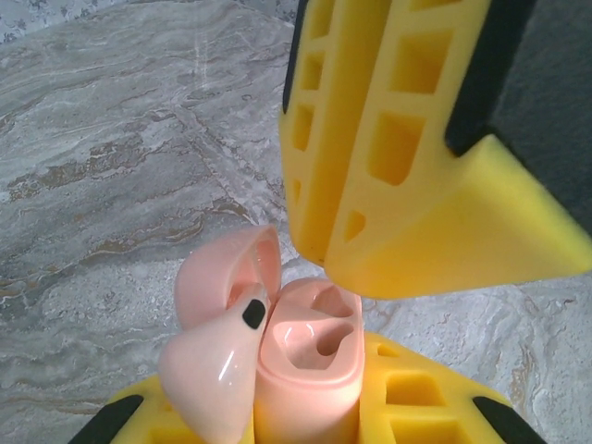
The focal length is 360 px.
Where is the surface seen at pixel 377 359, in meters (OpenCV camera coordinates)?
(0.016, 0.028, 0.073)

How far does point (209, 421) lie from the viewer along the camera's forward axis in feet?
0.16

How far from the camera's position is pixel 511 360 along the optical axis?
28.1cm

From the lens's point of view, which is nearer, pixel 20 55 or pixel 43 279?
pixel 43 279

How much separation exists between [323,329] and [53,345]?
229 millimetres

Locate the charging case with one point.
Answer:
(311, 366)

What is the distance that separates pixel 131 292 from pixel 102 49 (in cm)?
35.1

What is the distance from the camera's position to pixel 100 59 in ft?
1.43

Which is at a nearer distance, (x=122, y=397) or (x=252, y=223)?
(x=122, y=397)

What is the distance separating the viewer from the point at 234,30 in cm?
54.3

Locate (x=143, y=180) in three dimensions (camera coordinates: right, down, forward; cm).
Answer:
(-14.2, -3.8, 32.8)

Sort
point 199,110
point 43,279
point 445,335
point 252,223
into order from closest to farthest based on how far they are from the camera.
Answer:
1. point 43,279
2. point 445,335
3. point 252,223
4. point 199,110

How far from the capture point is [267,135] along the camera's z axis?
1.315 feet

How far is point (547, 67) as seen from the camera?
0.04 m

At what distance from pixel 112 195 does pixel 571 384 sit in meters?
0.40

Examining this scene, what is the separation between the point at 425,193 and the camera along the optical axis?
0.149ft

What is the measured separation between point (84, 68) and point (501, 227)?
49.7 cm

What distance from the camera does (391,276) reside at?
0.06 meters
